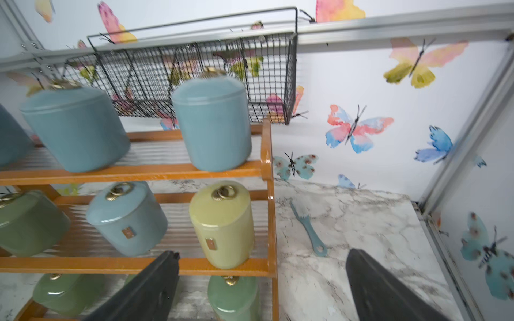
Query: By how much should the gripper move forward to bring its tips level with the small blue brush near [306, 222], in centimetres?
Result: about 29.4 centimetres
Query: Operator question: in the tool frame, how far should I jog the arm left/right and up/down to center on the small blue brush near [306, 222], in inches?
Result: 4.8 inches to the right and 10.3 inches down
